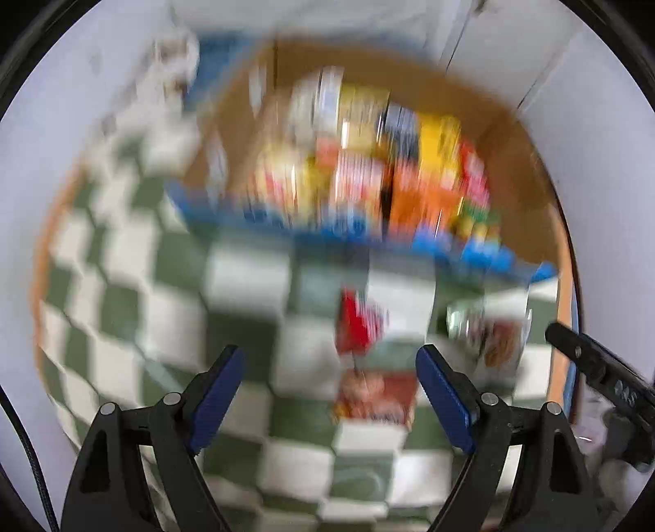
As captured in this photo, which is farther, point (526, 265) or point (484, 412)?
point (526, 265)

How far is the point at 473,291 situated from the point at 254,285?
0.242 meters

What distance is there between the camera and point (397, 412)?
231 mm

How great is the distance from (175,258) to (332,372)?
19.7cm

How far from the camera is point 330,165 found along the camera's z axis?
0.213 meters

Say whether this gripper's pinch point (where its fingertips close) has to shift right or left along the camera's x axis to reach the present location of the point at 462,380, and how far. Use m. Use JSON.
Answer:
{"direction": "right", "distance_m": 0.051}

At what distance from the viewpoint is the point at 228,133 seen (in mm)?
188

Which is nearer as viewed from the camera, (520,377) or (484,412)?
(484,412)

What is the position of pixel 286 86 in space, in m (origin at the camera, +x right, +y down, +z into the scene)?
(-0.057, -0.256, 0.269)

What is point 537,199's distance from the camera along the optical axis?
0.201m

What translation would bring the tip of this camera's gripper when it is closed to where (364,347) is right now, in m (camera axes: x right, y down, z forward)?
(0.034, 0.034, 0.096)

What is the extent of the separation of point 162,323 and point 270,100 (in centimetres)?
29.8

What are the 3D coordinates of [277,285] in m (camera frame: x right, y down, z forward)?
(-0.048, 0.011, 0.236)

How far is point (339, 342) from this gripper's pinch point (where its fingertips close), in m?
0.107

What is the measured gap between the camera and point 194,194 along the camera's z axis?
161mm

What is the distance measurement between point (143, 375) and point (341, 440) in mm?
229

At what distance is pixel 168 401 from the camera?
0.207ft

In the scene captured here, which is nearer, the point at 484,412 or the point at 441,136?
the point at 484,412

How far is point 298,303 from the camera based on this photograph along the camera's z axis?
0.236 metres

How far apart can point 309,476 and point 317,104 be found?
40.7 centimetres

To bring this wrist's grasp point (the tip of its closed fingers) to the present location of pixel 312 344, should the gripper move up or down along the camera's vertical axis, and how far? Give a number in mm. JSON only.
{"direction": "down", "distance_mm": 32}

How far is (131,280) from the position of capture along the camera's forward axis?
21.8 cm

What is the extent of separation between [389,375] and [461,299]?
0.385 feet

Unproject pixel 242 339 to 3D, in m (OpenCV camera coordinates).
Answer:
(-0.082, 0.063, 0.227)

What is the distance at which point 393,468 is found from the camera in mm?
222
